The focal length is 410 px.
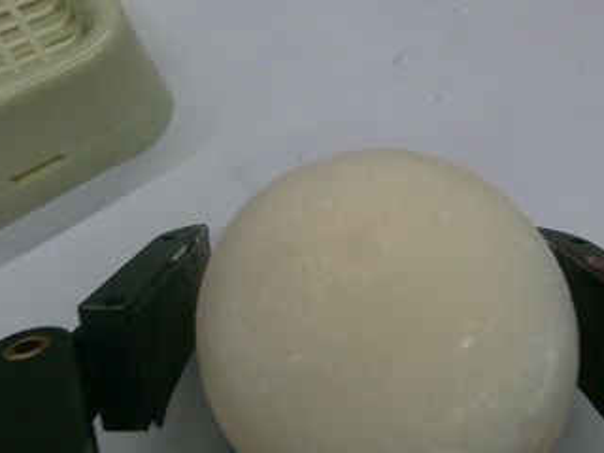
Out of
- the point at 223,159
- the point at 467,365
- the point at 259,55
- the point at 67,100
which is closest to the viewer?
the point at 467,365

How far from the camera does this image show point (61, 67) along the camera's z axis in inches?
3.94

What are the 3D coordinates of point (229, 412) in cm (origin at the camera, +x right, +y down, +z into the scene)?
(-1.1, 2.7, 6.1)

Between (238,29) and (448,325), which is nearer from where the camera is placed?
(448,325)

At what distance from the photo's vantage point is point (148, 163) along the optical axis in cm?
12.6

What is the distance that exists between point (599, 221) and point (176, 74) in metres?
0.140

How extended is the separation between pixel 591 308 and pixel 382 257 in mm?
38

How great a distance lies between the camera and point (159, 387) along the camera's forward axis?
0.228 ft

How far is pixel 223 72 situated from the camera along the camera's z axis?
143 mm

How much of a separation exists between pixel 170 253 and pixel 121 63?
2.36 inches

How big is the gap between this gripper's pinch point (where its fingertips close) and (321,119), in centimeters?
4.6

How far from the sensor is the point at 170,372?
0.241 ft

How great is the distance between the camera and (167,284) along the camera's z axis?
72 millimetres

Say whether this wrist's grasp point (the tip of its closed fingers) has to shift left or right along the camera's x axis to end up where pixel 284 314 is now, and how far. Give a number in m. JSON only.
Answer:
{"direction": "left", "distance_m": 0.019}

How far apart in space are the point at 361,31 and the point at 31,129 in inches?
4.38

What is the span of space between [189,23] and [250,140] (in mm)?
63

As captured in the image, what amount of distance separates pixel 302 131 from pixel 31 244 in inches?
3.29

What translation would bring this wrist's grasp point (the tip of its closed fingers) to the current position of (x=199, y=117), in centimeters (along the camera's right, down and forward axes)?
(-5.0, -4.1, 2.2)

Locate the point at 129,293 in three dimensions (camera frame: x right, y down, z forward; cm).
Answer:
(-2.7, 1.1, 6.6)

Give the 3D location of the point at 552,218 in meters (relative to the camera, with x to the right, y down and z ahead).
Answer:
(0.070, -0.002, 0.110)

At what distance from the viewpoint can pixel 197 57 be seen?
0.147m

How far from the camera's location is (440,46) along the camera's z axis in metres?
0.144

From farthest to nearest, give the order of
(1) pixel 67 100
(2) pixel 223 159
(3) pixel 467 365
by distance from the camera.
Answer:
(2) pixel 223 159
(1) pixel 67 100
(3) pixel 467 365

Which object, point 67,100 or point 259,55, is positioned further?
point 259,55

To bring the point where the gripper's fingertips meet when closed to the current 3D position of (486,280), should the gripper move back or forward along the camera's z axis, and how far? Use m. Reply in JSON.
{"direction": "back", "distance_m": 0.049}

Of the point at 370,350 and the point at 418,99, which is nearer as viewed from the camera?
the point at 370,350

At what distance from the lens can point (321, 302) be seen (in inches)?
2.50
